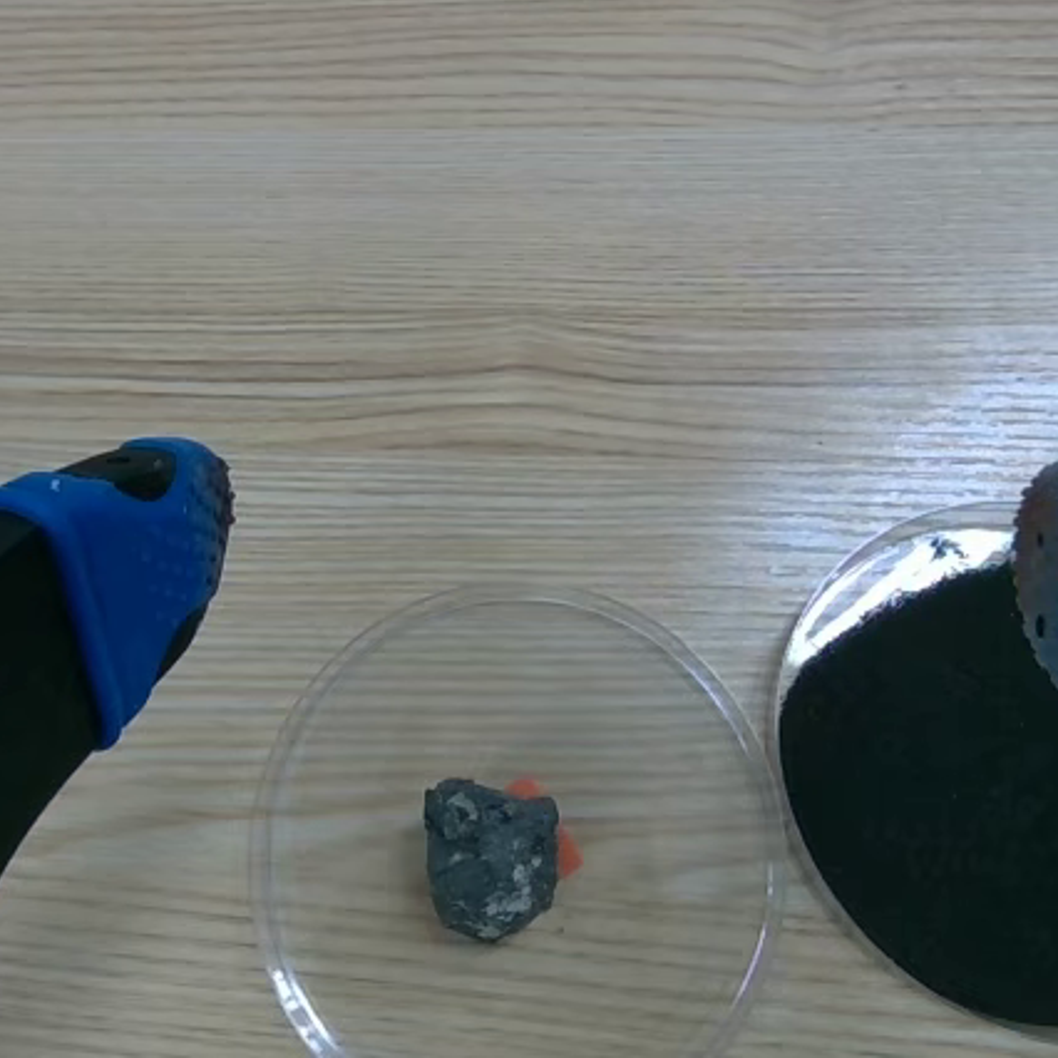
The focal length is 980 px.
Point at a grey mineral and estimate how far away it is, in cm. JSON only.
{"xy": [492, 858], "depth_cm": 15.8}
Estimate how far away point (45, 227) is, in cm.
24.2
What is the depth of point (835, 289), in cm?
22.0
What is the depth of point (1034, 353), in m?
0.211
